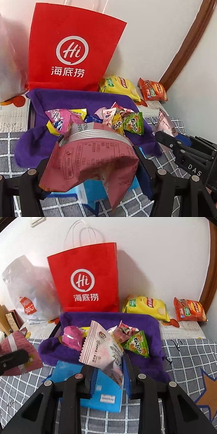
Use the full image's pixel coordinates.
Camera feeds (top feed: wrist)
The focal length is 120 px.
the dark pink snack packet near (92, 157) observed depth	79 millimeters.
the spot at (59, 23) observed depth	214 millimeters.
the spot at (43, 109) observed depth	298 millimeters.
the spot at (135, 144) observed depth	344 millimeters.
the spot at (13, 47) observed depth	236 millimeters.
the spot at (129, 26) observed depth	389 millimeters.
